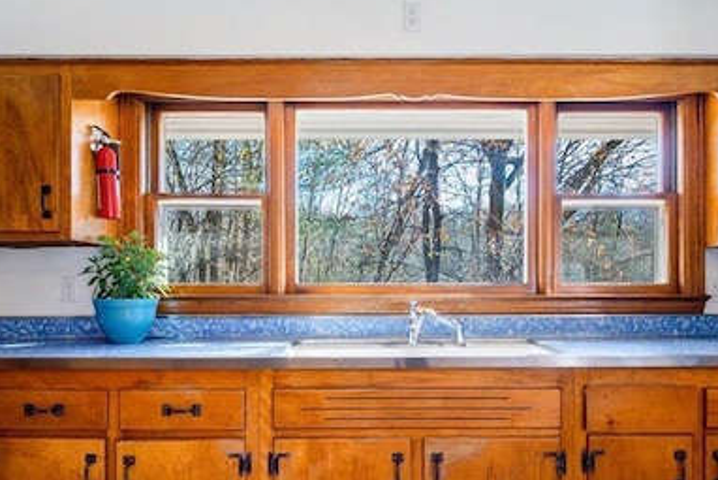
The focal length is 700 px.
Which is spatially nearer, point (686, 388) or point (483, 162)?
point (686, 388)

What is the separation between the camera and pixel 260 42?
9.07 feet

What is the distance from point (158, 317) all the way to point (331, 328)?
0.73 meters

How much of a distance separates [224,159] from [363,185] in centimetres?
61

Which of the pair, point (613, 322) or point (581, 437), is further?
point (613, 322)

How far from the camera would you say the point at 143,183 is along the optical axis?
306 cm

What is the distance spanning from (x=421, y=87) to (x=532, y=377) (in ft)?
3.93

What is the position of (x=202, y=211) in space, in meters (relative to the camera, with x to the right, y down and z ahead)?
(-0.67, -0.12, 3.08)

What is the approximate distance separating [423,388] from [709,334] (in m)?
1.37

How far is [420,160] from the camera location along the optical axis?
9.95ft

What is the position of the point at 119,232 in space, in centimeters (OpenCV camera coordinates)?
(-101, -3, 304)

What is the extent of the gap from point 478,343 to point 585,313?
19.2 inches

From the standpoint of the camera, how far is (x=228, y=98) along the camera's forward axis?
2.83 meters

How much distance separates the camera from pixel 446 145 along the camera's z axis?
9.93 feet

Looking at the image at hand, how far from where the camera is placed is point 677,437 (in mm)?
2215

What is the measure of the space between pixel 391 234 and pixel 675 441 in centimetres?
140

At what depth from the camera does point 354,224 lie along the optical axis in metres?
3.03

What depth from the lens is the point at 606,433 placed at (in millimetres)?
2237

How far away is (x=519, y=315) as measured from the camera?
2.87 m

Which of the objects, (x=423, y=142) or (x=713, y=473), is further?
(x=423, y=142)

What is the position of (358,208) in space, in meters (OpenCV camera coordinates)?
(0.00, -0.13, 3.03)
